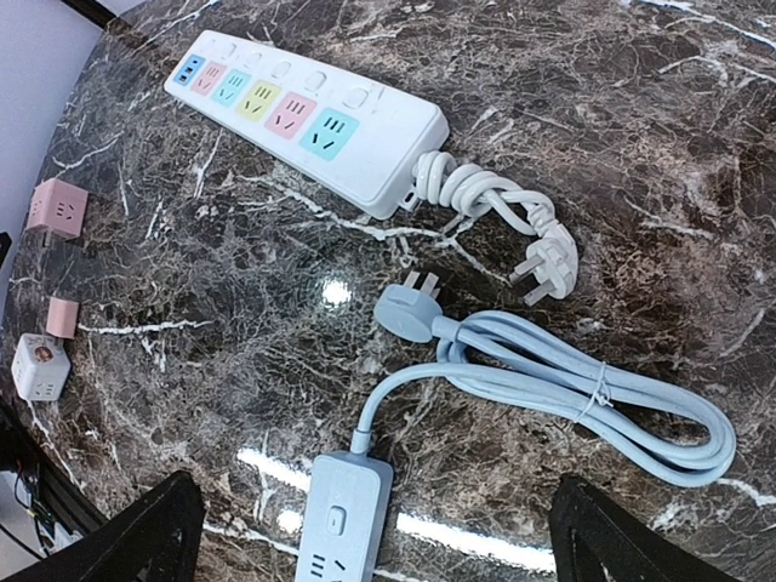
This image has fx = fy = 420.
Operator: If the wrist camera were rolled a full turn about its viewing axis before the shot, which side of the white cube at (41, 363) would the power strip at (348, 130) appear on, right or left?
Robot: right
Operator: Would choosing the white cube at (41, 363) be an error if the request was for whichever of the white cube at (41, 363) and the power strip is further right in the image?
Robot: yes
